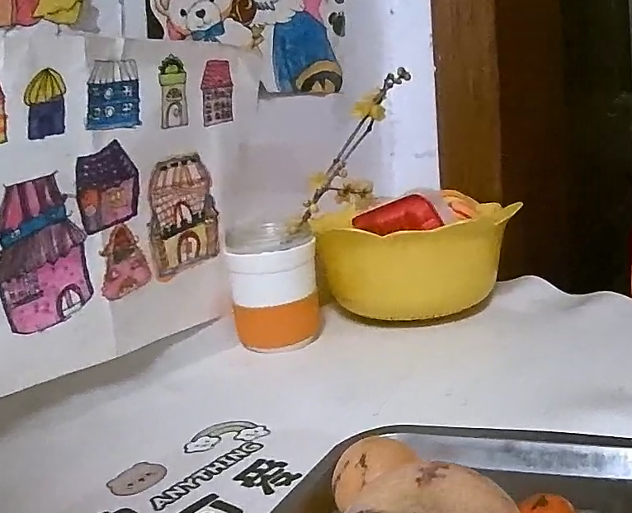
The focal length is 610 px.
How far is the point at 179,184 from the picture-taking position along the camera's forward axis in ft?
1.74

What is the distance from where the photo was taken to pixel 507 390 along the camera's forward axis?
41.6 cm

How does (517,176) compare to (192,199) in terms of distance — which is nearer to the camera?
(192,199)

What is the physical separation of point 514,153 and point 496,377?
0.35 meters

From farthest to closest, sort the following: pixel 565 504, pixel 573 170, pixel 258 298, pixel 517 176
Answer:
pixel 573 170, pixel 517 176, pixel 258 298, pixel 565 504

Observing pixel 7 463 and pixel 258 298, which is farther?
pixel 258 298

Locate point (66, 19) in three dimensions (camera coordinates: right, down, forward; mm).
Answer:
(-201, -195, 437)

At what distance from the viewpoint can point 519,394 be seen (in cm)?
40.5

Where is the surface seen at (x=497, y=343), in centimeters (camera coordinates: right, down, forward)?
(15.5, 7.3, 50.8)

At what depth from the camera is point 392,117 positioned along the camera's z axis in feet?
2.46

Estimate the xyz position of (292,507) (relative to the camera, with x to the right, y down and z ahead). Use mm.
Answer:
(-14, 121, 284)

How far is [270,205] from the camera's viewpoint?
618 millimetres

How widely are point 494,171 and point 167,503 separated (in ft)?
1.68

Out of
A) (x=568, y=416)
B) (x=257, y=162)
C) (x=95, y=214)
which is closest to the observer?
(x=568, y=416)

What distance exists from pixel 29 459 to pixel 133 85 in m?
0.30

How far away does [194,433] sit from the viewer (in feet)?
1.34

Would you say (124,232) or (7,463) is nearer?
(7,463)

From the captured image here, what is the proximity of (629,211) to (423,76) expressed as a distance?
344 millimetres

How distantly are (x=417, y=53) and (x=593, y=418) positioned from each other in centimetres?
50.6

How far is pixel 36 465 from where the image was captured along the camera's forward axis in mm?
380

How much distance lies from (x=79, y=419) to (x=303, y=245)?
23.4 centimetres

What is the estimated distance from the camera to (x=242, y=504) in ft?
1.03

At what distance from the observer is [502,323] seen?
55.1 cm
